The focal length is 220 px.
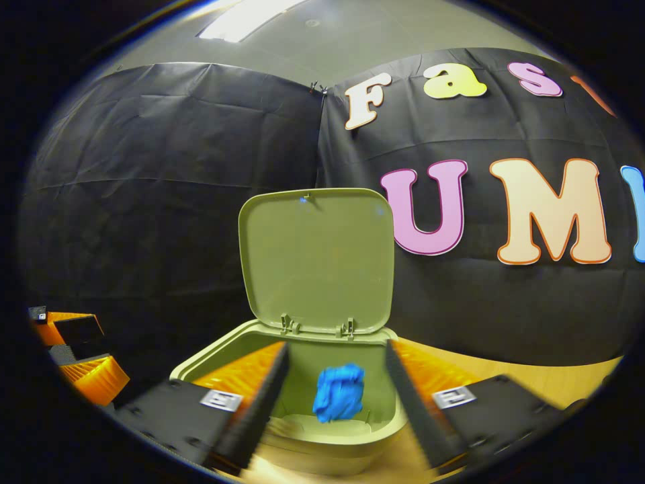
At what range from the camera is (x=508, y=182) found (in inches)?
16.29

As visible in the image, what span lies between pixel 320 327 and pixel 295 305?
0.046 metres

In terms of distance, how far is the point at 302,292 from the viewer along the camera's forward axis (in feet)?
0.869

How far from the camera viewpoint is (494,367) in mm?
361

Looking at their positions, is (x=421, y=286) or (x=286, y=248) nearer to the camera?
(x=286, y=248)

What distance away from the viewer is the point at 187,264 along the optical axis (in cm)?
82.3

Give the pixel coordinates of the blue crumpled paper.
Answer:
[338,393]

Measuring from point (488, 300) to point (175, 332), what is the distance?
47.39 inches

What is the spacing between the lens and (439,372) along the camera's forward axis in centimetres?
8.5

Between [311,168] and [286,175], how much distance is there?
14.5 cm

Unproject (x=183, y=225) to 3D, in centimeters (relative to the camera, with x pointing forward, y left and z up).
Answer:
(79.0, 58.0, 9.3)

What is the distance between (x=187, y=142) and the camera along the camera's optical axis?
727mm

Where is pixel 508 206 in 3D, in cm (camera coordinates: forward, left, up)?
(42.2, -47.9, 12.4)

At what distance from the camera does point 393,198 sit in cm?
67.9

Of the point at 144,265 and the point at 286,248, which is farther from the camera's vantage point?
the point at 144,265

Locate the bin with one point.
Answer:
(210, 359)

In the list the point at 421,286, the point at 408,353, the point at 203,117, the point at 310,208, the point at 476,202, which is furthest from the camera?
the point at 203,117

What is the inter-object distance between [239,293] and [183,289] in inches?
10.74

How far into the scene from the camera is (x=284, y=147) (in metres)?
0.979
